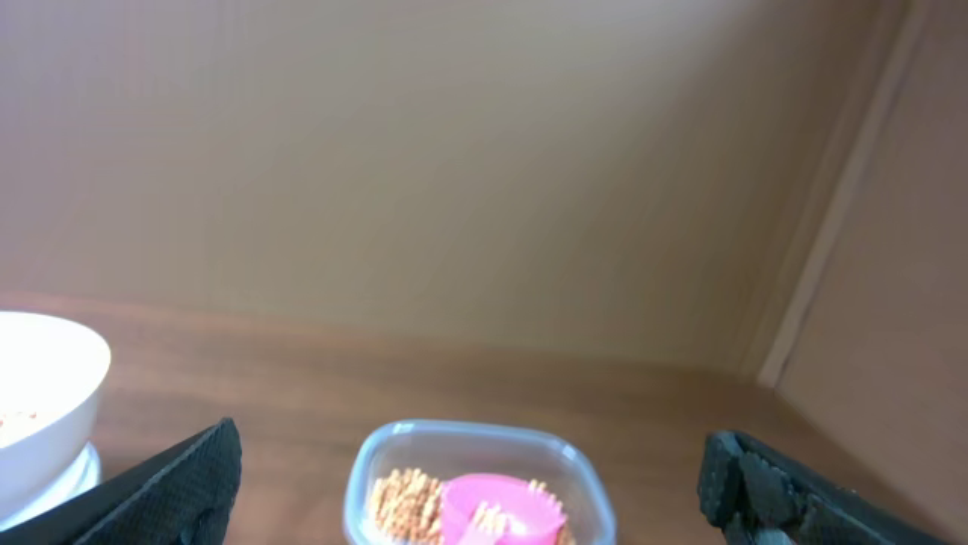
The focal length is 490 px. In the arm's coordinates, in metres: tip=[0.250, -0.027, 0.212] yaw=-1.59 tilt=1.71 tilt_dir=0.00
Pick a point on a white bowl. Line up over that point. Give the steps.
White bowl: at (55, 355)
Going straight down, the gripper lands: below the image
Error right in the image ≈ -0.272 m
Error up in the image ≈ 0.222 m
Image right, in the arm's axes = (cos(yaw), sin(yaw)) = (cos(-1.59), sin(-1.59)) = (-0.019, -1.000)
Image up, in the arm's axes = (-sin(yaw), cos(yaw)) = (1.000, -0.019)
Move = error right * image right + error up * image up = -0.272 * (-0.019, -1.000) + 0.222 * (1.000, -0.019) = (0.227, 0.268) m
Goal = tip + move = (0.250, -0.027) + (0.227, 0.268) = (0.477, 0.241) m
Distance to move = sqrt(0.227^2 + 0.268^2) = 0.351 m
Lined up to begin with (within 0.02 m)? 0.351 >= 0.02, so no
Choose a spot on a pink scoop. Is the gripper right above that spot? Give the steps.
Pink scoop: at (536, 515)
Going straight down, the gripper lands: below the image
Error right in the image ≈ 0.069 m
Error up in the image ≈ 0.181 m
Image right, in the arm's axes = (cos(yaw), sin(yaw)) = (cos(-1.59), sin(-1.59)) = (-0.019, -1.000)
Image up, in the arm's axes = (-sin(yaw), cos(yaw)) = (1.000, -0.019)
Move = error right * image right + error up * image up = 0.069 * (-0.019, -1.000) + 0.181 * (1.000, -0.019) = (0.180, -0.072) m
Goal = tip + move = (0.250, -0.027) + (0.180, -0.072) = (0.430, -0.099) m
Distance to move = sqrt(0.180^2 + (-0.072)^2) = 0.194 m
Lined up (within 0.02 m)? 0.194 >= 0.02, so no
